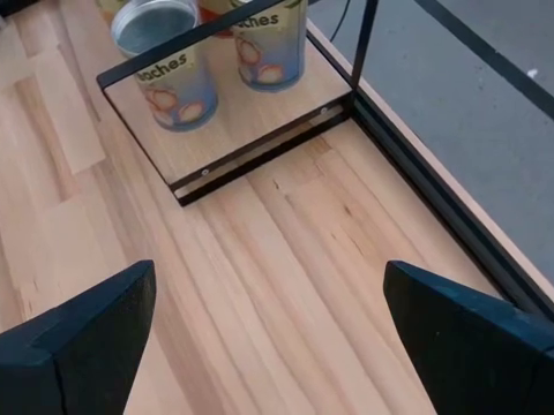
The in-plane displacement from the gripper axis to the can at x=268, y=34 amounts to 13 mm right and 83 mm up.
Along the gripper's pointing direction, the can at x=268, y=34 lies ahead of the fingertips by 241 mm.
